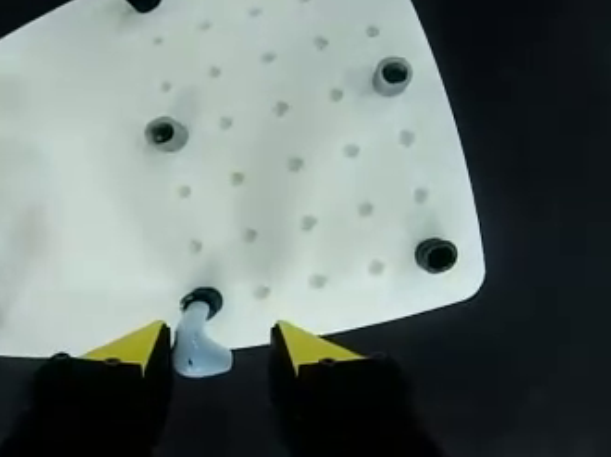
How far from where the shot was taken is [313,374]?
0.286 feet

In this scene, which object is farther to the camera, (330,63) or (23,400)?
(23,400)

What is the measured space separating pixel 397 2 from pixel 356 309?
11.3 centimetres

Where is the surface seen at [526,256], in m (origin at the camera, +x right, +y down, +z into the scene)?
(0.088, 0.013, 0.137)

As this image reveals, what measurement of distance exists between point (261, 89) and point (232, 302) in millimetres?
76

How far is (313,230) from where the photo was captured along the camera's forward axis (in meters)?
0.134

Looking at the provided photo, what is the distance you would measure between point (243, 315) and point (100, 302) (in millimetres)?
58

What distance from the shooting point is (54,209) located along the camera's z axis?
137 mm

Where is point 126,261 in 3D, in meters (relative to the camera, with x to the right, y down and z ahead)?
(-0.066, 0.014, 0.137)

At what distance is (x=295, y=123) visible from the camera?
13.2 centimetres

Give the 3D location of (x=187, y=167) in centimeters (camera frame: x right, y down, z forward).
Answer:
(-4.2, -2.2, 13.4)

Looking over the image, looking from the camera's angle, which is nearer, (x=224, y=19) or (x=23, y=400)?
(x=224, y=19)

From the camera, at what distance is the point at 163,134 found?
0.411 ft

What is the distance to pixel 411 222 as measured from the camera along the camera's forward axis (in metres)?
0.133

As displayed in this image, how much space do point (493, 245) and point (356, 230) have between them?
0.180 feet

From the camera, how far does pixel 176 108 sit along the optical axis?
5.23 inches

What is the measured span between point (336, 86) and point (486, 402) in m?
0.140

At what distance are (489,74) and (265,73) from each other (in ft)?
0.287

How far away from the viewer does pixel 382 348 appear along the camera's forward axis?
0.464 feet

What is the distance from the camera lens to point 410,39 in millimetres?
129
